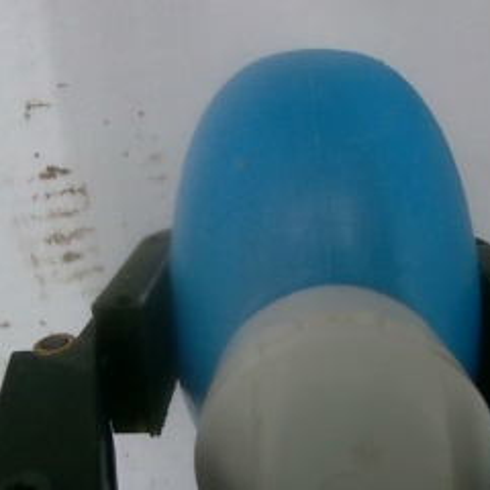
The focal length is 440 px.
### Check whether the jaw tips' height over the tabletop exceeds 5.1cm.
Yes

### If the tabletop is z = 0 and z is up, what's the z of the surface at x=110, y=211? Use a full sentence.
Measured up from the tabletop, the surface at x=110, y=211 is at 0.0cm.

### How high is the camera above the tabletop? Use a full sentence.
The lens's height over the tabletop is 22.6cm.

